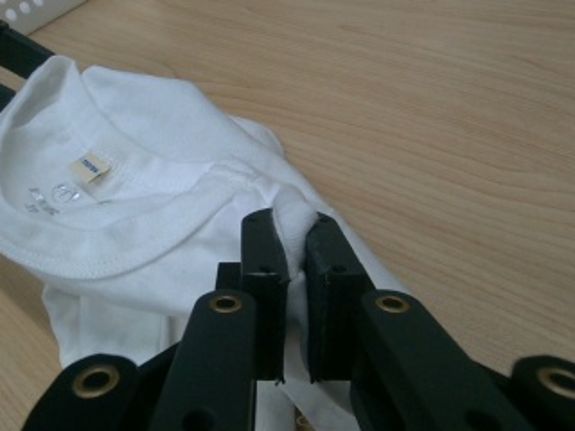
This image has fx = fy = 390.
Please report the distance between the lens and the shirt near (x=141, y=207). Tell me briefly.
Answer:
Approximately 14.5 cm.
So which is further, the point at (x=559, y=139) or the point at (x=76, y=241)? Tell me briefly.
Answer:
Looks like the point at (x=559, y=139).
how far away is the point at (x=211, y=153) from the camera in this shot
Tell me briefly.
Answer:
It's 15.9 cm away.
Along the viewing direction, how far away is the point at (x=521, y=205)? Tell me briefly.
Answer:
Close to 18.3 cm.
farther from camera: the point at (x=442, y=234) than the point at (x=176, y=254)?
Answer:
yes
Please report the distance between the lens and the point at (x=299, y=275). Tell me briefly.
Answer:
Around 9.2 cm.
